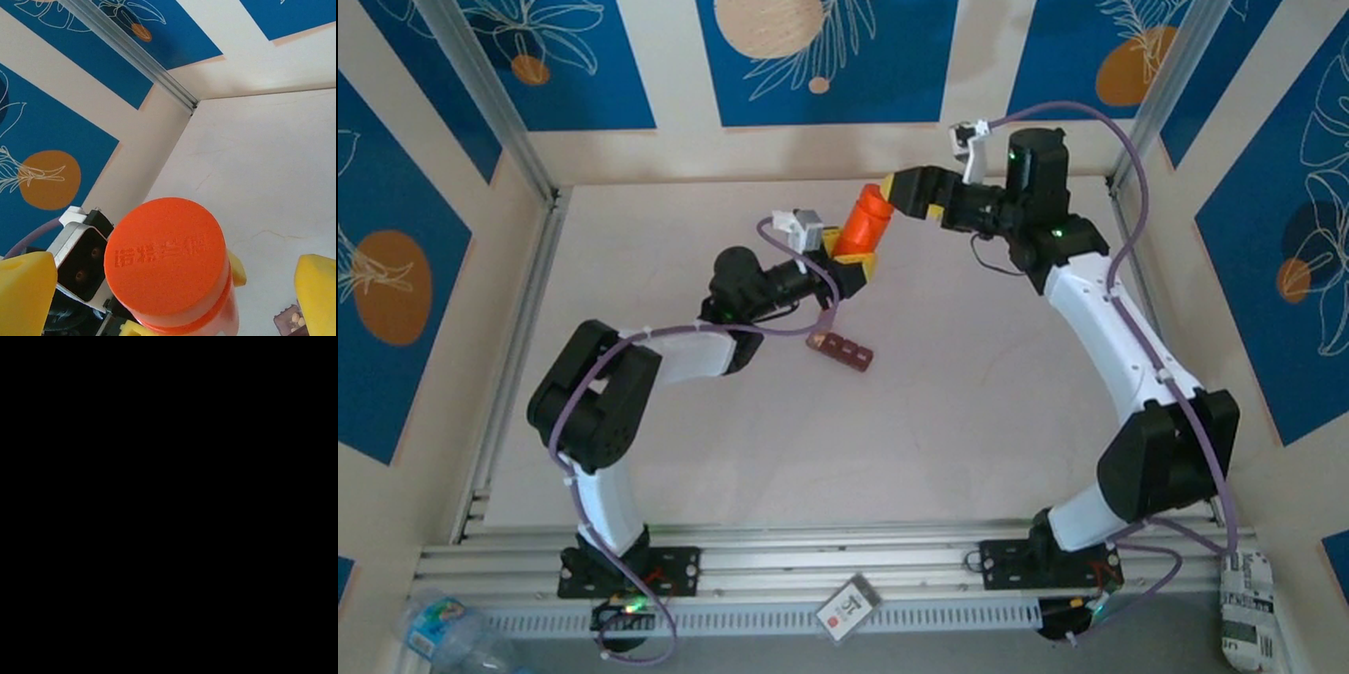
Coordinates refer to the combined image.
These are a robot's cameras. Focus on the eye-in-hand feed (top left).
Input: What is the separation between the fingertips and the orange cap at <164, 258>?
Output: 0.9 cm
